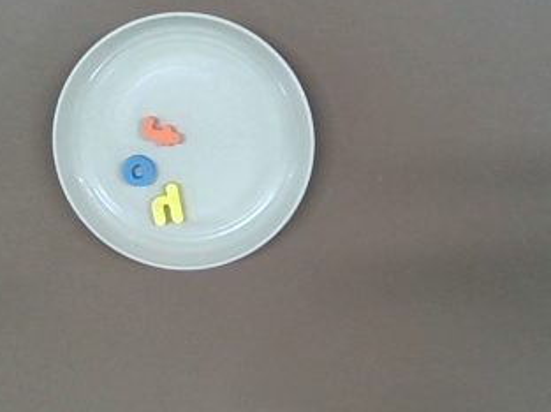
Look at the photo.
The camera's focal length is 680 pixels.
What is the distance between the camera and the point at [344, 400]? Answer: About 0.601 metres.
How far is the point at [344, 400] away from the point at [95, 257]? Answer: It's about 0.247 metres.
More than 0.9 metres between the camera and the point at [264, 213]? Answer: No.
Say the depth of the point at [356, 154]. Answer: It's about 0.544 metres away.
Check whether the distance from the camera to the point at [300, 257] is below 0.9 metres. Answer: Yes.
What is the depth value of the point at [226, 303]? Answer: I'd estimate 0.574 metres.
